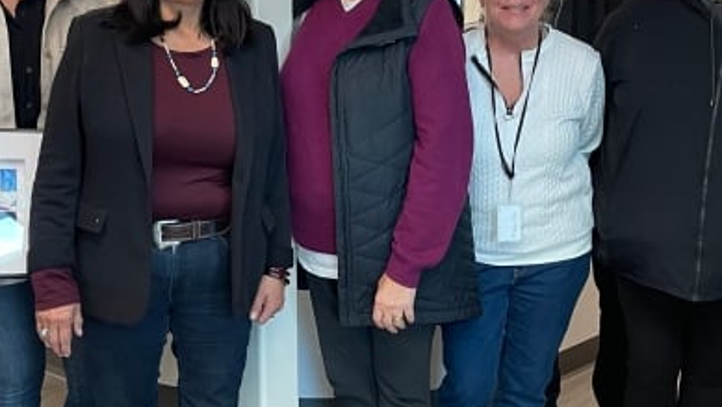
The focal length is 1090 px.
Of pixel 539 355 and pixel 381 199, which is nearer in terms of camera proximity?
pixel 381 199

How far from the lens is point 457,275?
7.52 ft

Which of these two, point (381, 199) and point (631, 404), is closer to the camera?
point (381, 199)

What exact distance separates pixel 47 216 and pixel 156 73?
0.33 meters

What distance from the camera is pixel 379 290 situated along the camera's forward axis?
2.19 m

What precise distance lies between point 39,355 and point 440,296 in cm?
88

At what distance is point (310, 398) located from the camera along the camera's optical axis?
10.8ft

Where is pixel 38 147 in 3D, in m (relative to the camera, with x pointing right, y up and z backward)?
(-0.64, 0.11, -2.13)

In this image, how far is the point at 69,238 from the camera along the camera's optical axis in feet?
6.53

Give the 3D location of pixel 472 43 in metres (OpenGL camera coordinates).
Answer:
(0.25, 0.35, -2.43)

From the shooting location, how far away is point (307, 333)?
3.29m

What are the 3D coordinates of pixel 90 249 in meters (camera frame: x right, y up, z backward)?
(-0.50, -0.09, -2.00)

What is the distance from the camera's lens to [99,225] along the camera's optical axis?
1968 millimetres

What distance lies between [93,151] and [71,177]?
0.07 meters

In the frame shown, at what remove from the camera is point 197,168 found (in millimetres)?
2017

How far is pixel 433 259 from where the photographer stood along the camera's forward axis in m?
2.18

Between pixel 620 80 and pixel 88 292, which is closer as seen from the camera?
pixel 88 292

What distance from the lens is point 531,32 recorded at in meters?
2.42

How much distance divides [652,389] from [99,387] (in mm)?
1255

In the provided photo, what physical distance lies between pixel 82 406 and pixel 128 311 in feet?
1.81

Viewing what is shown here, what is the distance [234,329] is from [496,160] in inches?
27.4
